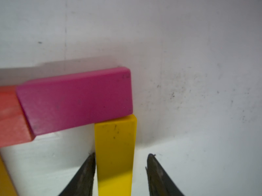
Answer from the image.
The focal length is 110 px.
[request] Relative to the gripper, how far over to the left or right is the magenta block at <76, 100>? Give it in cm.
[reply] left: 2.2
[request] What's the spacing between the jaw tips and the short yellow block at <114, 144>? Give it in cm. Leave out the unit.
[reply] 3.1
